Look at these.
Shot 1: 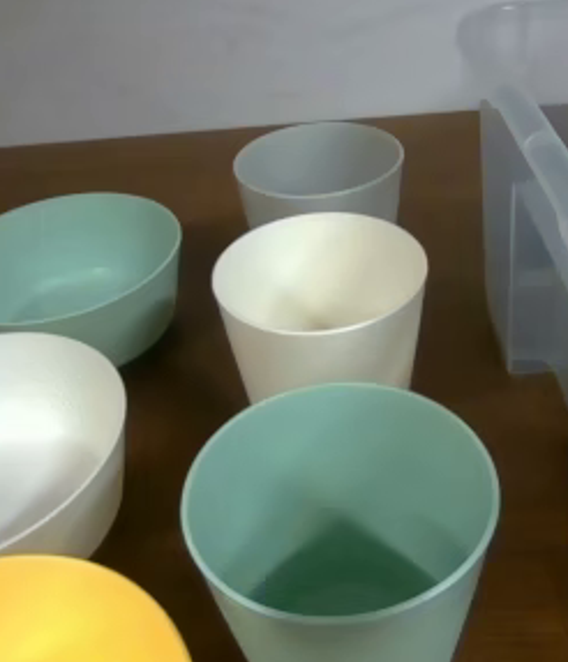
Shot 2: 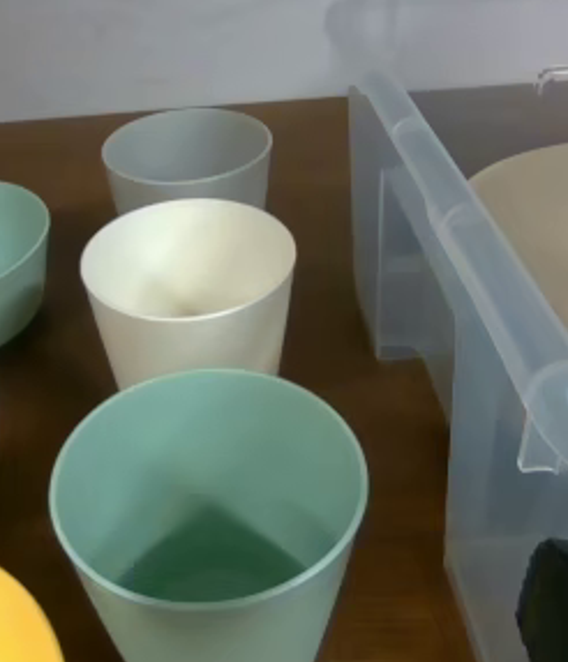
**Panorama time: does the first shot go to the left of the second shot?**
yes

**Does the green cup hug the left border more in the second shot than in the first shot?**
yes

